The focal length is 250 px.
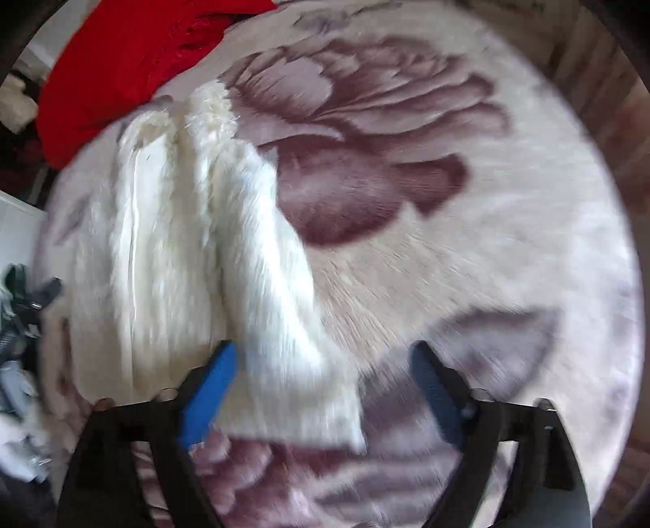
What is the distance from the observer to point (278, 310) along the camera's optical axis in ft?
0.31

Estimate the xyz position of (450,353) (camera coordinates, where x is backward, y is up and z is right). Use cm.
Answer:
(-9.6, -3.4, 5.5)

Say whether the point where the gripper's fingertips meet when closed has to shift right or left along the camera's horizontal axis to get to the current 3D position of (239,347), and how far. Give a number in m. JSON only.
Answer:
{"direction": "left", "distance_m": 0.036}

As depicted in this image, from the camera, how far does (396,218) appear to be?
11.4cm

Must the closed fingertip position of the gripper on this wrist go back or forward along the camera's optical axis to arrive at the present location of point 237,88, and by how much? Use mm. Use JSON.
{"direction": "forward", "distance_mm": 32}

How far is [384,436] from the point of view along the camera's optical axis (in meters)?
0.09

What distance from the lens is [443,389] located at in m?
0.07

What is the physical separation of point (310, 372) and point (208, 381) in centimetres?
4.0

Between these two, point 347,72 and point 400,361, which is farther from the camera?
point 347,72

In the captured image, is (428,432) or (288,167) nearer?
(428,432)

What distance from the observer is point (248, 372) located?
0.10 m

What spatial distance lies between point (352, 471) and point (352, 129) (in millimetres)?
182

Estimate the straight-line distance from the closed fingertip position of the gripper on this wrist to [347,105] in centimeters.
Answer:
14.6

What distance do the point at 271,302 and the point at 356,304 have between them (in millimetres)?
37

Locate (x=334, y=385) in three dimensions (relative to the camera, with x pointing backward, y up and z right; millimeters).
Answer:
(-94, -44, 4)

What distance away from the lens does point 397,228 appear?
0.11m

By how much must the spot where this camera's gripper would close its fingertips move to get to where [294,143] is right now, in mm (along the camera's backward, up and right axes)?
(-5, 115, -18)

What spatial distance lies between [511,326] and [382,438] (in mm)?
79

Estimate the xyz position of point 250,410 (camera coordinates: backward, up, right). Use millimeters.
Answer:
(-94, -58, -31)

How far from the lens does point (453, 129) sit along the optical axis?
11.8 cm

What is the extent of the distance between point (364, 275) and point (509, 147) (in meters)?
0.13

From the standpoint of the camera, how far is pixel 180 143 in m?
0.12

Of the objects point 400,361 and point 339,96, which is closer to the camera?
point 400,361

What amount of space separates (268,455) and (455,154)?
7.32 inches

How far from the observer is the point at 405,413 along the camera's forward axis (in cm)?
9.4
